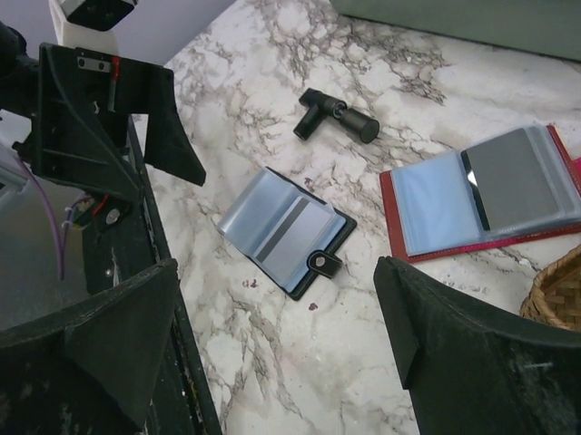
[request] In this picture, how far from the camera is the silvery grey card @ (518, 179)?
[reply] That's 29.3 centimetres.
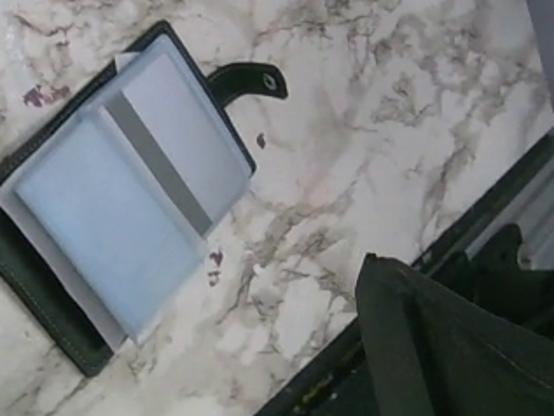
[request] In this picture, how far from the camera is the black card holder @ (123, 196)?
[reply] That's 32.0 centimetres.
